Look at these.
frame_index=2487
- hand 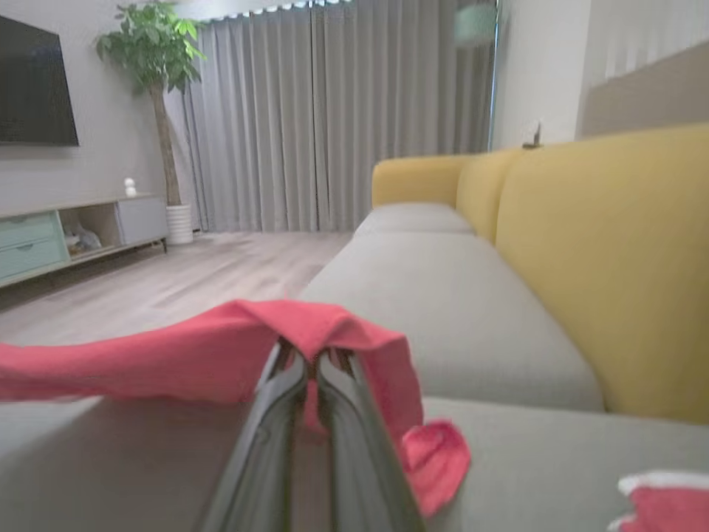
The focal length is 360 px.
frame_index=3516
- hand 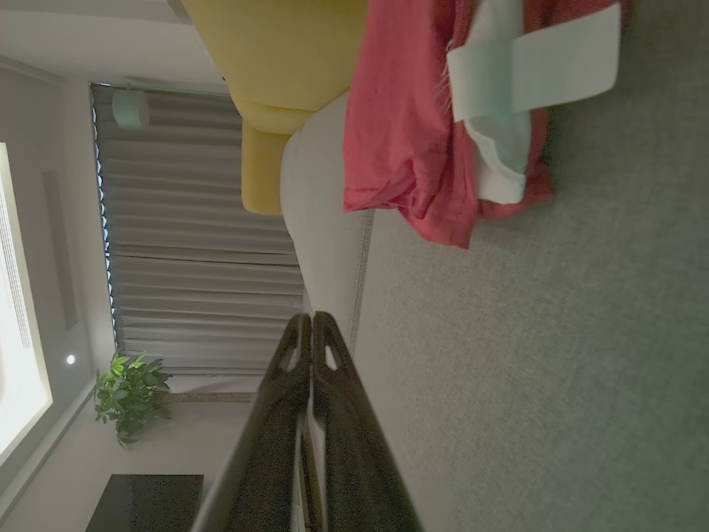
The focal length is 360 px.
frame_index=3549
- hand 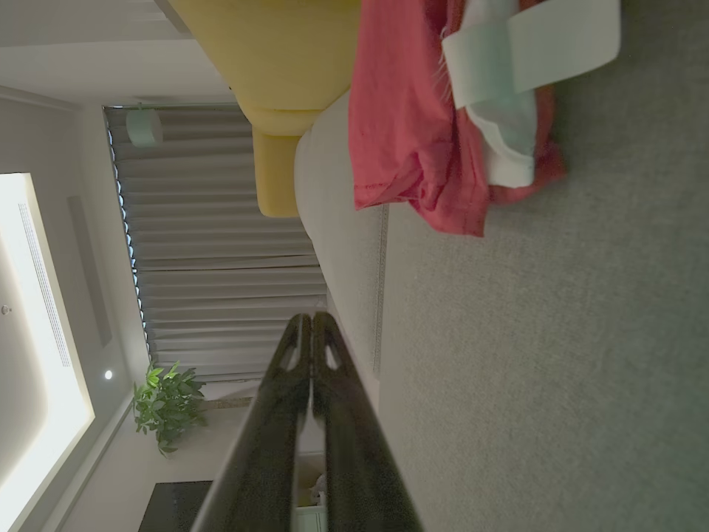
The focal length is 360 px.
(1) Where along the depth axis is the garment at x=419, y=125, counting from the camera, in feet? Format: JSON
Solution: {"answer_ft": 0.6}
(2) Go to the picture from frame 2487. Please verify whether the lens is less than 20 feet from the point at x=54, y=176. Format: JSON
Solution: {"answer": true}
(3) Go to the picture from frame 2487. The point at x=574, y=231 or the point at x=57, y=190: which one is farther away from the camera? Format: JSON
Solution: {"answer": "point at x=57, y=190"}
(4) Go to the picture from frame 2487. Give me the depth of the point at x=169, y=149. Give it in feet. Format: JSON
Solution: {"answer_ft": 10.2}
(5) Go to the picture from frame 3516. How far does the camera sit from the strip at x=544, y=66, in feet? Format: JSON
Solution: {"answer_ft": 0.4}
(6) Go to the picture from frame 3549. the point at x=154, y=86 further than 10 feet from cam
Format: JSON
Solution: {"answer": false}
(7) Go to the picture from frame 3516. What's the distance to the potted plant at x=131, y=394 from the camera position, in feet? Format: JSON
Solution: {"answer_ft": 9.6}
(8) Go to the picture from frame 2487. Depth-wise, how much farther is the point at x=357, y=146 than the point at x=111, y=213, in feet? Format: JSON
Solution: {"answer_ft": 3.9}
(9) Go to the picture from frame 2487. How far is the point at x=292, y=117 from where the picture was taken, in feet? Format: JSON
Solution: {"answer_ft": 11.7}
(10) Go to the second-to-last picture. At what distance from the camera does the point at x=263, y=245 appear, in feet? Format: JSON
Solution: {"answer_ft": 12.1}
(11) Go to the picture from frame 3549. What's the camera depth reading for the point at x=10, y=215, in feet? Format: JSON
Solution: {"answer_ft": 7.5}
